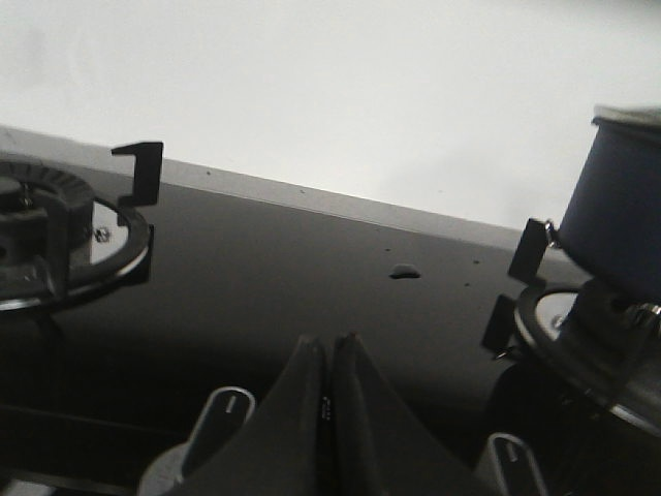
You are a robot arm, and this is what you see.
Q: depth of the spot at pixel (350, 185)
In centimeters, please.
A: 58.1 cm
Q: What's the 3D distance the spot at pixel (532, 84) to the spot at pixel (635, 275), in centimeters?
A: 32.1 cm
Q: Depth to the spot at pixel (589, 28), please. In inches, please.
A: 20.6 in
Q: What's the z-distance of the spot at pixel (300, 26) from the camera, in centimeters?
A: 51.6 cm
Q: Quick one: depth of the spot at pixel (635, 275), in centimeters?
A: 27.8 cm
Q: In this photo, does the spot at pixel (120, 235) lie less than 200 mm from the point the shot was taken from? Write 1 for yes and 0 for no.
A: 0
